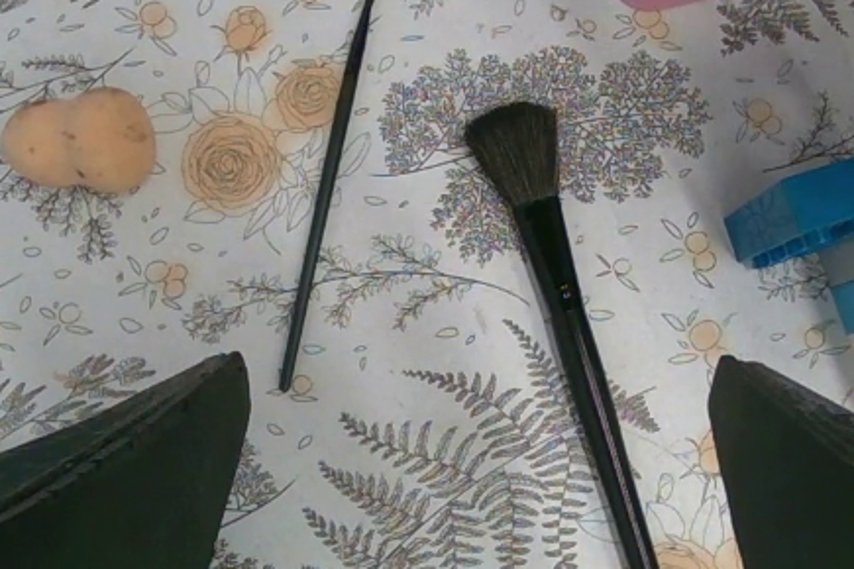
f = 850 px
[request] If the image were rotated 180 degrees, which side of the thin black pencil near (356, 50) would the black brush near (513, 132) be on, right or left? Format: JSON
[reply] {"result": "left"}
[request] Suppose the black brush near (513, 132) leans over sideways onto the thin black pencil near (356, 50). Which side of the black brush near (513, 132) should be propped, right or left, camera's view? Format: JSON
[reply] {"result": "left"}
